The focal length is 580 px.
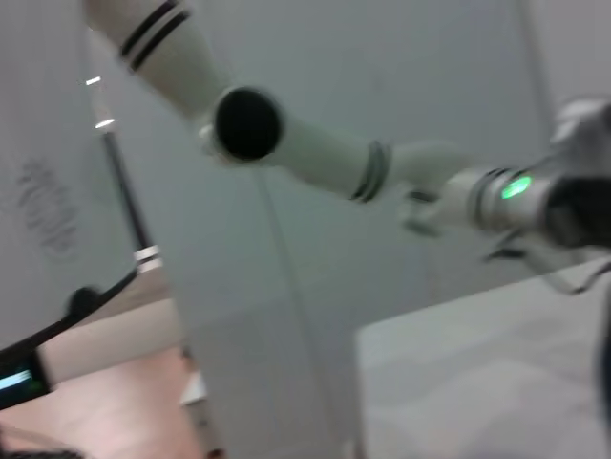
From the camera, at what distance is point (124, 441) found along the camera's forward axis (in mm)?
2125

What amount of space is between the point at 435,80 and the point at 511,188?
0.950 metres

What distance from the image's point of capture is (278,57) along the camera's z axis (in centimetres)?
139.0

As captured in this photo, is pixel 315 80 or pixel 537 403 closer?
pixel 537 403

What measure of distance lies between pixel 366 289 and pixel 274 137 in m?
1.035

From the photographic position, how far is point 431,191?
1.787 feet

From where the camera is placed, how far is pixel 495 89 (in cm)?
132.2

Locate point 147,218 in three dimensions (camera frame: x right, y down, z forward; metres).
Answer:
(-0.428, -0.033, 1.507)

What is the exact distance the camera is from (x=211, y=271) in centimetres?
152.9

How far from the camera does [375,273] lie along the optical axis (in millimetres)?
1466

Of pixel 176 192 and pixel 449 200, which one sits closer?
pixel 449 200

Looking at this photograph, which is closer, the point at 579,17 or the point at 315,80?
the point at 579,17

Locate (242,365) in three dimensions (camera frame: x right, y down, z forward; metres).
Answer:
(-0.193, 0.369, 1.590)

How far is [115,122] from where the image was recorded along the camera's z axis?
4.747ft

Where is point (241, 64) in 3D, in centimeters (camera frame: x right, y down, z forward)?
(-17.3, -40.4, 140.8)

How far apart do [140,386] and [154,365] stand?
0.219 metres

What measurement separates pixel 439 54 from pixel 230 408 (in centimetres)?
108.0

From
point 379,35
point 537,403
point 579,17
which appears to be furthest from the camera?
point 379,35

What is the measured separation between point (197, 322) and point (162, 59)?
3.826 ft

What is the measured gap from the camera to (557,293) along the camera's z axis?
691mm

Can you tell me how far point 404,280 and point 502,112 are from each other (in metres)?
0.464

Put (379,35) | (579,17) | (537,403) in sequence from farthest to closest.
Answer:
(379,35)
(579,17)
(537,403)

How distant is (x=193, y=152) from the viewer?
144.9 cm
